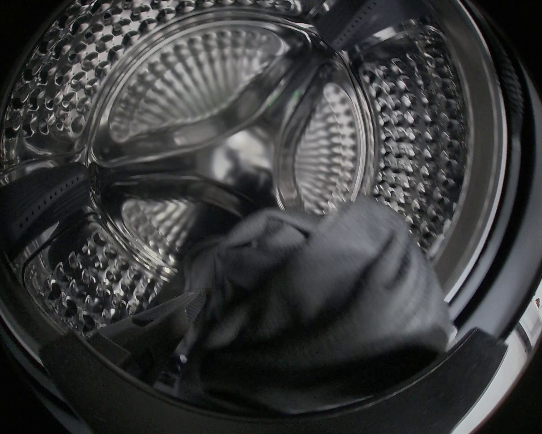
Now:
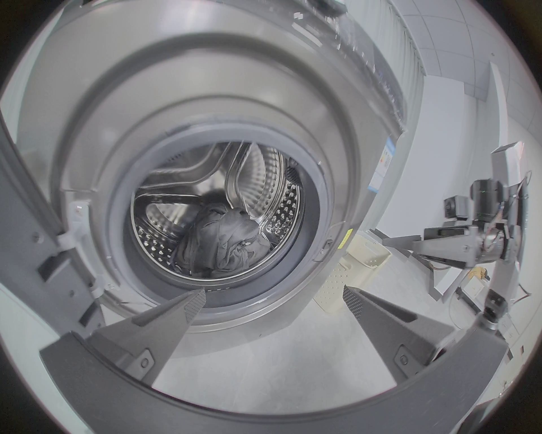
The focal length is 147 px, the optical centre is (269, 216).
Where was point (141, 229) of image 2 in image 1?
[107, 244]
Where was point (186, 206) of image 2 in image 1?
[195, 206]
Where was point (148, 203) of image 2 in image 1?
[124, 198]
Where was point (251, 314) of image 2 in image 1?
out of view
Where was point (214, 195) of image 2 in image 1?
[254, 181]
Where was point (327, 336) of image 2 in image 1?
out of view
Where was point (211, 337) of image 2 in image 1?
out of view
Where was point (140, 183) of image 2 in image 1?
moved
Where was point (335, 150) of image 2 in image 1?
out of view
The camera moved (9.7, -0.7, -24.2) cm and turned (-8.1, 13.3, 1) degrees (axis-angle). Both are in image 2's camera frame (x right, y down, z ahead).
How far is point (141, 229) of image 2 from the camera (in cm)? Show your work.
Match in image 1: (107, 244)
Lens distortion: too large to triangulate
Estimated depth ≈ 33.2 cm
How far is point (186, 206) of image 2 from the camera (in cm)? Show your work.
Match in image 1: (195, 206)
Lens distortion: too large to triangulate
Estimated depth ≈ 40.4 cm
